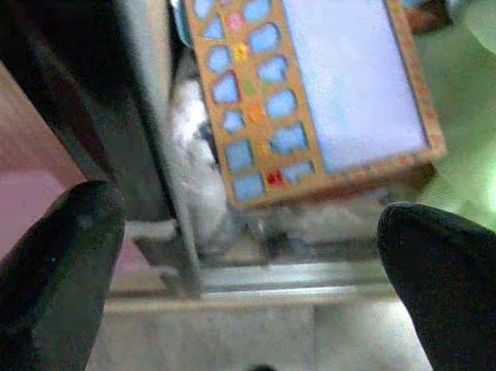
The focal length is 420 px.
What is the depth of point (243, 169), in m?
0.355
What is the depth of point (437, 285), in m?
0.078
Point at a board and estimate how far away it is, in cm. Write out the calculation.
Position in the image: (306, 71)
Opposite edges: (202, 77), (408, 27)
Apparent span = √((408 - 202)² + (77 - 27)²) = 212 px
Real span ≈ 16.8 cm
Distance from the camera = focal length · real span / apparent span = 420 · 16.8 / 212 = 33.3 cm
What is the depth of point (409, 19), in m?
0.352
